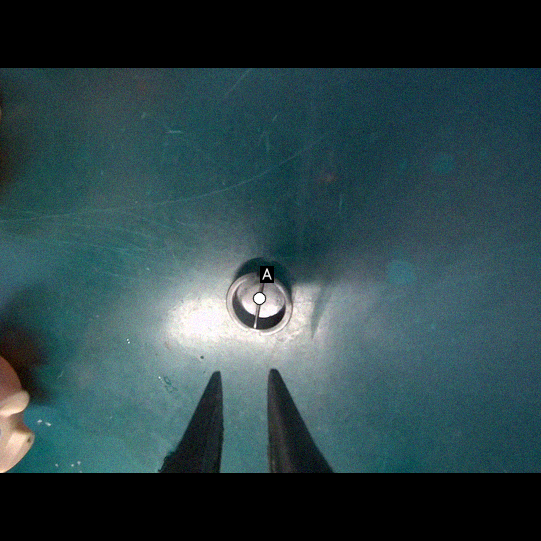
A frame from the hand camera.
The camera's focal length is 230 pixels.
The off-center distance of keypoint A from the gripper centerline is 1.0 cm right.
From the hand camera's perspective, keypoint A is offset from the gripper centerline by 1.4 cm up.
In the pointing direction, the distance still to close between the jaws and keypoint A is 3.9 cm.
